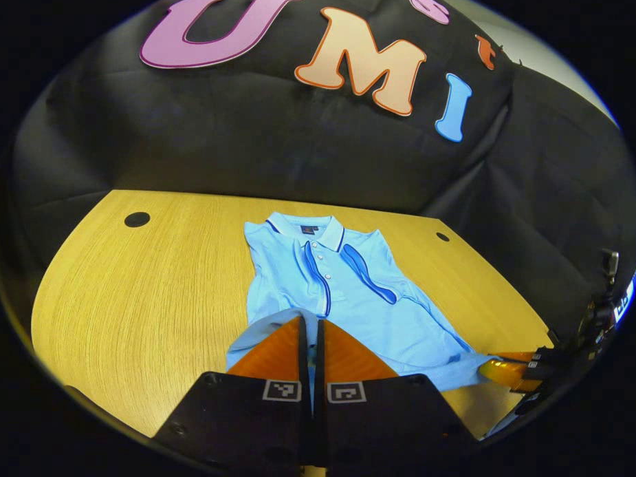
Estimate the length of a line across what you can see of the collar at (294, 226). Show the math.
Real size ≈ 15.1 cm
Edge pixels: (266, 221), (343, 235)
Size in the image = √((343 − 266)² + (235 − 221)²) = 78 px
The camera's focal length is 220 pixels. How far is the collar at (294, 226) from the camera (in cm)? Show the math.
Depth = focal length × real size ÷ size in the image = 220 × 15.1 ÷ 78 = 42.6 cm
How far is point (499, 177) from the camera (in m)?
0.658
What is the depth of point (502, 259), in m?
0.677
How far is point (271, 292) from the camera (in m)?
0.259
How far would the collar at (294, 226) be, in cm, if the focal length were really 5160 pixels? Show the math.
Depth = focal length × real size ÷ size in the image = 5160 × 15.1 ÷ 78 = 998.9 cm
